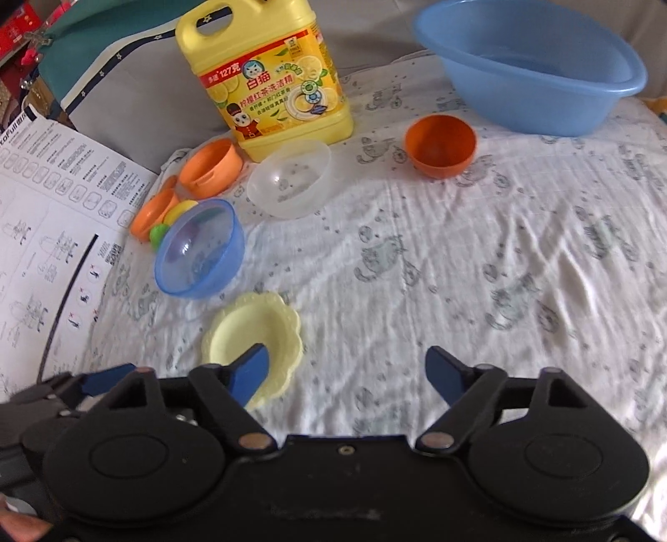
Query: At what distance from the camera does the point at (407, 386) appear?
[A] 4.6 inches
[B] 7.4 inches
[C] 2.8 inches
[D] 12.0 inches
Result: [B]
Query: camera to the point at (387, 348) distance pls
[A] 8.1 inches
[B] 12.4 inches
Result: [A]
Query: Report the depth value at the point at (520, 372).
[A] 3.0 inches
[B] 6.5 inches
Result: [B]
Query: Which one is closer up, the point at (385, 87) or the point at (232, 407)?
[A] the point at (232, 407)
[B] the point at (385, 87)
Result: [A]
Query: Need to know the nearer one: the point at (174, 232) or the point at (337, 310).
[A] the point at (337, 310)
[B] the point at (174, 232)
Result: [A]
